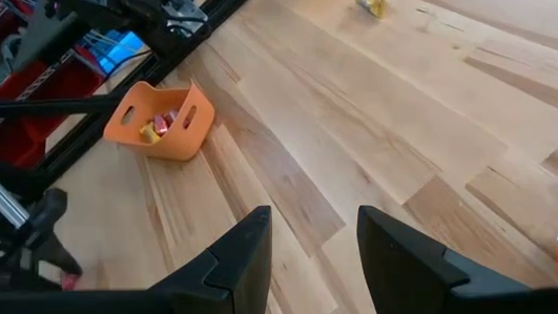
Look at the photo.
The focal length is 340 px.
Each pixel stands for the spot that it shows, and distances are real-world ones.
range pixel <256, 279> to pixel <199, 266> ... 16 mm
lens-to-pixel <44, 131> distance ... 2073 mm
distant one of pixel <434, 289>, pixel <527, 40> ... pixel <527, 40>
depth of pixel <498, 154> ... 255 mm
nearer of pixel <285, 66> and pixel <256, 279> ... pixel <256, 279>
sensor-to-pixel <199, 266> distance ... 67 mm
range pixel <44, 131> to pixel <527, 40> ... 2409 mm
